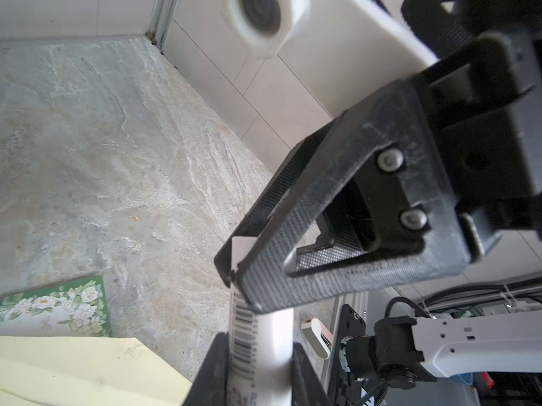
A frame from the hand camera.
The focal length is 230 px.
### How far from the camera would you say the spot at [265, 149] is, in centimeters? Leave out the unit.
65.1

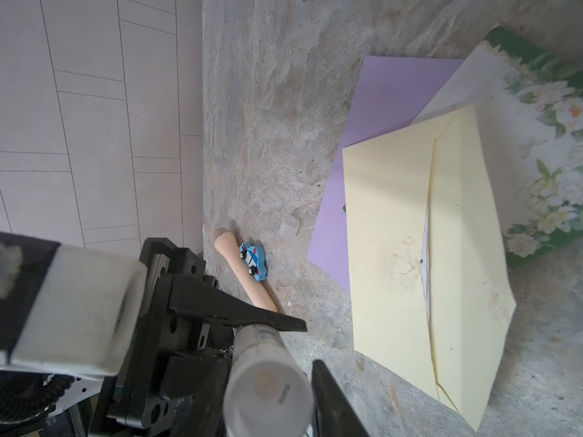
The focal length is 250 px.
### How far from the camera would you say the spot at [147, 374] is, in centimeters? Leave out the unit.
10.6

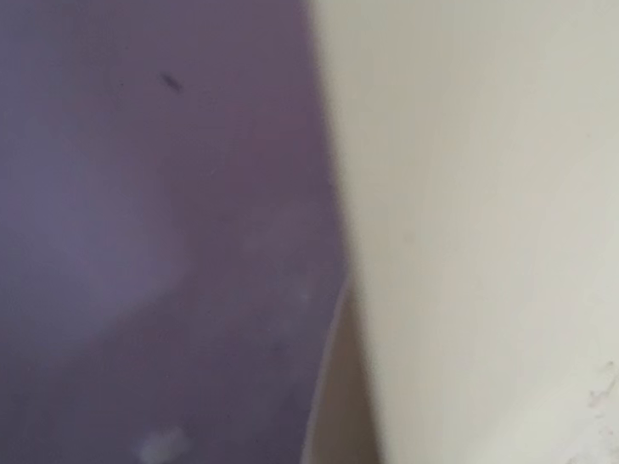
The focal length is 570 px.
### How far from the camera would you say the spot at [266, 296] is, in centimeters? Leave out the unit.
6.7

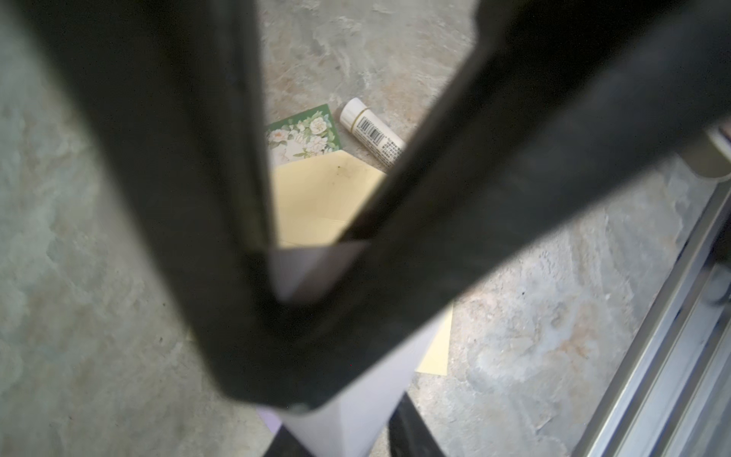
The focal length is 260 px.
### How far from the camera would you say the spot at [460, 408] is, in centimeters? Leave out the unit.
21.3

